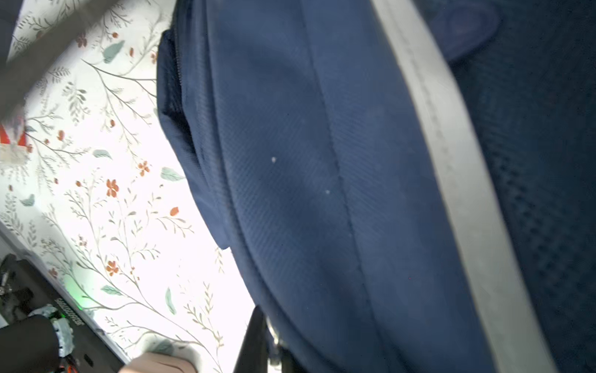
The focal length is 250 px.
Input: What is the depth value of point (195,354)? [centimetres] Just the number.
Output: 22.3
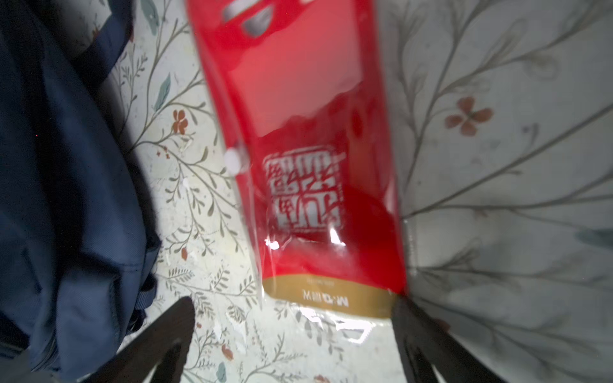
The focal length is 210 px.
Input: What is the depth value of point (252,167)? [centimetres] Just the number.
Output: 10.9
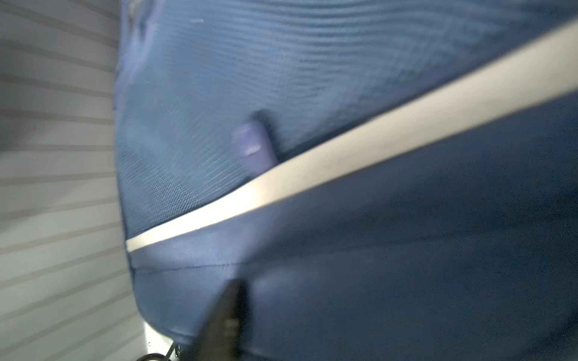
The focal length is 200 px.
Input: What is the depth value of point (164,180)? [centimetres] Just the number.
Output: 11.9
